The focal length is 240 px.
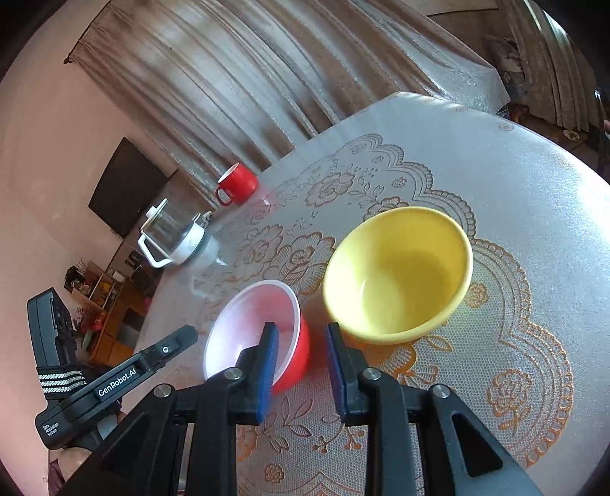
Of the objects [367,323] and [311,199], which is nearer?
[367,323]

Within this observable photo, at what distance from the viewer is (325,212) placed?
329mm

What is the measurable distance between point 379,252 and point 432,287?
0.187 feet

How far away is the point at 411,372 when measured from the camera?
0.462 feet

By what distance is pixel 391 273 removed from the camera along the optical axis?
0.646 ft

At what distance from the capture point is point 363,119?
0.48 m

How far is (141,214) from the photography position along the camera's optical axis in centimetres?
191.1

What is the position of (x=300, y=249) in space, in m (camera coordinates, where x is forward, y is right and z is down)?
(0.311, 0.001, -0.023)

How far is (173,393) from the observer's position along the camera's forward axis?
0.07 meters

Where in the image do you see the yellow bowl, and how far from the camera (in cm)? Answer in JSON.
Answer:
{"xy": [398, 271], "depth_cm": 19.4}

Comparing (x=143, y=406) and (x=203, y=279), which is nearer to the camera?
(x=143, y=406)

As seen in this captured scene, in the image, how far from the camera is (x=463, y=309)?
0.14 metres

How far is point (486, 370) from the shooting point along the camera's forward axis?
0.11 meters

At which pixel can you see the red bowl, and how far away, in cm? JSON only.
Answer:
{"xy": [254, 328], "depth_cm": 23.8}

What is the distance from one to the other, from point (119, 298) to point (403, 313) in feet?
10.32

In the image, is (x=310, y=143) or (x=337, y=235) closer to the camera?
(x=337, y=235)

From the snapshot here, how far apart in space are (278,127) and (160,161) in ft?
3.43

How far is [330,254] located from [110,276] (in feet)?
11.19

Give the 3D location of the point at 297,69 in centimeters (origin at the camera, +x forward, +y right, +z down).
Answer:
(114.7, -1.6, -130.7)
